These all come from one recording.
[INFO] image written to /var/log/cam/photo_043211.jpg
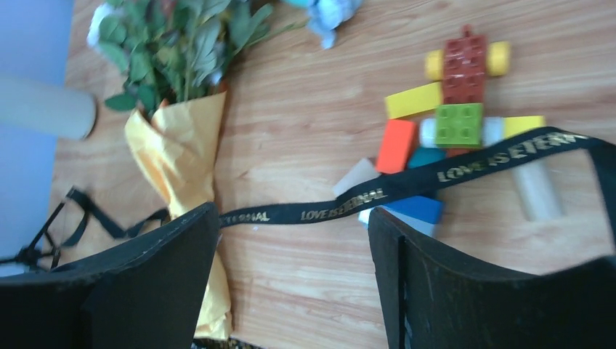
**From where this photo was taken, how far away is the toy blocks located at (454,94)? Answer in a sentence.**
The z-distance from the camera to the toy blocks located at (454,94) is 25.8 cm.

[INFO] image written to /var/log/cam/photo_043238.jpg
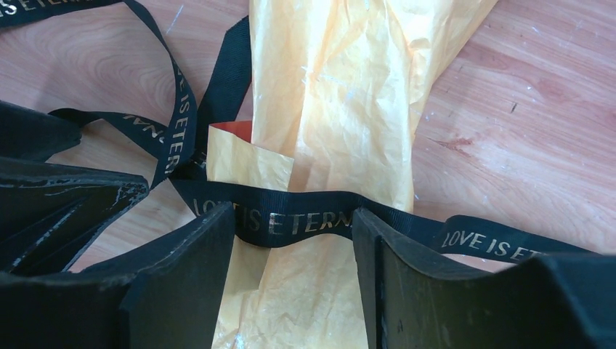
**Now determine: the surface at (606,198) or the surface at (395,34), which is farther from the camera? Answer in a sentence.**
Ranking the surface at (606,198) and the surface at (395,34) by depth, the farther comes out as the surface at (606,198).

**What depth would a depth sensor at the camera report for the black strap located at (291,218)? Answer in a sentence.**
The range from the camera to the black strap located at (291,218) is 13.7 cm.

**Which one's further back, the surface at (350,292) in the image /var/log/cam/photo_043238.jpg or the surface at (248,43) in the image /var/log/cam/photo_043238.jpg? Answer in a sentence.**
Between the surface at (350,292) in the image /var/log/cam/photo_043238.jpg and the surface at (248,43) in the image /var/log/cam/photo_043238.jpg, the object deeper in the scene is the surface at (248,43) in the image /var/log/cam/photo_043238.jpg.

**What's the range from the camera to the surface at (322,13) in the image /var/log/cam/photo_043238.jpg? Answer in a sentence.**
The distance from the camera to the surface at (322,13) in the image /var/log/cam/photo_043238.jpg is 14.2 cm.

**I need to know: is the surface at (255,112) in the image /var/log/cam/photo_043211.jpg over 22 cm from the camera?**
yes

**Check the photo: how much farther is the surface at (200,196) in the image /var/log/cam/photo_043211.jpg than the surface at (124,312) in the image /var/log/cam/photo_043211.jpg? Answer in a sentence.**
From the camera, the surface at (200,196) in the image /var/log/cam/photo_043211.jpg is more distant than the surface at (124,312) in the image /var/log/cam/photo_043211.jpg by 32.5 cm.

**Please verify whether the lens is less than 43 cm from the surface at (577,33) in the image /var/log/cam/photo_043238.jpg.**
yes

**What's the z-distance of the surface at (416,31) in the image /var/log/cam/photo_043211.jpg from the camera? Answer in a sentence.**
From where the picture was taken, the surface at (416,31) in the image /var/log/cam/photo_043211.jpg is about 31.2 cm away.

